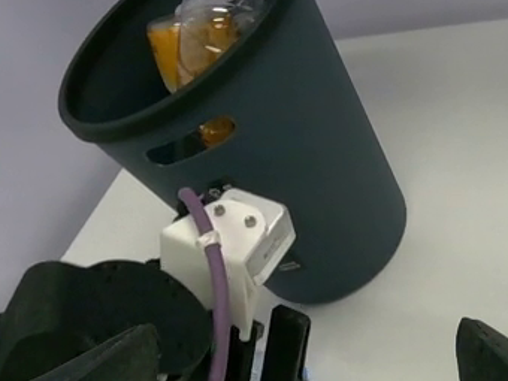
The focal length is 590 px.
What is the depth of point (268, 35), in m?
0.34
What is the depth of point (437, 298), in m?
0.48
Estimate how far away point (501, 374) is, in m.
0.11
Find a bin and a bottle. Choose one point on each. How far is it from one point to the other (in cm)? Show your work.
Bin: at (302, 150), depth ~ 39.5 cm
Bottle: at (223, 5), depth ~ 35.1 cm
Difference in the image plane ~ 9.1 cm
Depth difference = 39.5 - 35.1 = 4.4 cm
Total distance = sqrt(difference in the image plane**2 + depth difference**2) = sqrt(9.1**2 + 4.4**2) = 10.1 cm
